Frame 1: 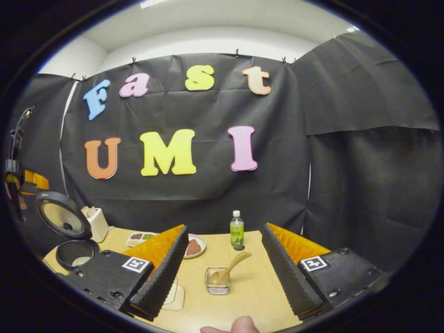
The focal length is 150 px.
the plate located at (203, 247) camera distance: 58.8 cm
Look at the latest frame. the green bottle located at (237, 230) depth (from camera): 57.8 cm
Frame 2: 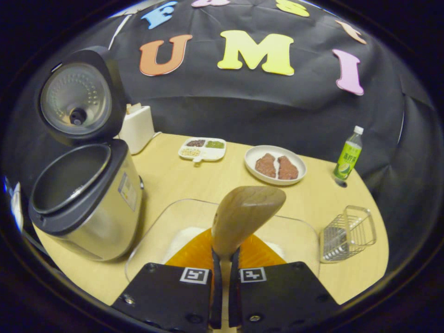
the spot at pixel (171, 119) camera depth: 70.2 cm
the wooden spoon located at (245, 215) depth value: 7.6 cm
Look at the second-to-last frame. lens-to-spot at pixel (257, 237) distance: 66.8 cm
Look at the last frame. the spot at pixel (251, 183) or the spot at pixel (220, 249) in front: the spot at pixel (220, 249)
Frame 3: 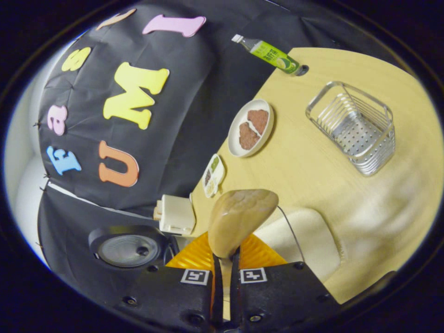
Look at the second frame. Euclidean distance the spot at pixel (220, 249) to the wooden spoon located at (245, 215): 4.2 cm
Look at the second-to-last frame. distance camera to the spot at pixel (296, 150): 66.7 cm
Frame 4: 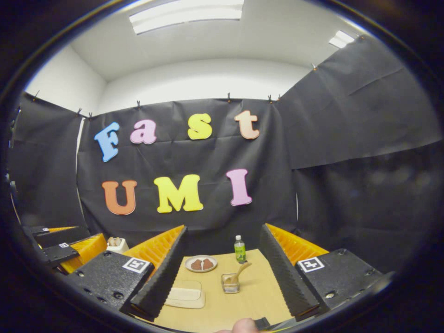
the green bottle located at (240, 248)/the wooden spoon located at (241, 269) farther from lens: the green bottle
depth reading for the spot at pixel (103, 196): 89.7 cm
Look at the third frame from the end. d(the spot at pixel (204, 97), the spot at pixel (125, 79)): 50.9 cm
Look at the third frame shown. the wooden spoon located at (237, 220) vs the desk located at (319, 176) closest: the wooden spoon
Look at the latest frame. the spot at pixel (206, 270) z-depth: 64.0 cm
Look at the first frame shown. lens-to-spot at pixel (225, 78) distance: 89.1 cm
